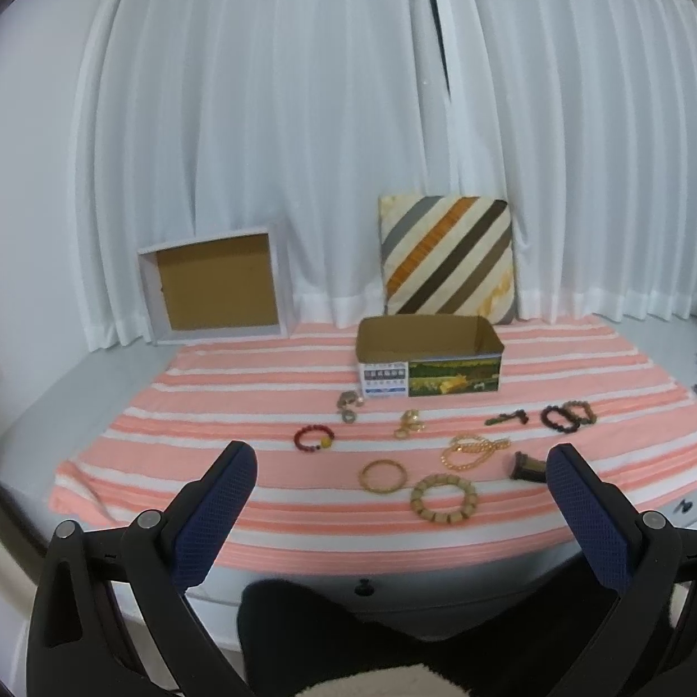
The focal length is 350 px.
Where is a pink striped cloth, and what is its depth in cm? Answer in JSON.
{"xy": [307, 520], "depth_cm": 39.9}
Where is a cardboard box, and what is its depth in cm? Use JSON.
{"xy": [425, 340], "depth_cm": 83.2}
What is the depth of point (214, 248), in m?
0.901
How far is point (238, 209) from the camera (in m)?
0.888
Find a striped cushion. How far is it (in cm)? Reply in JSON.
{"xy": [447, 259], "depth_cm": 93.1}
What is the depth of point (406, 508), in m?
0.423
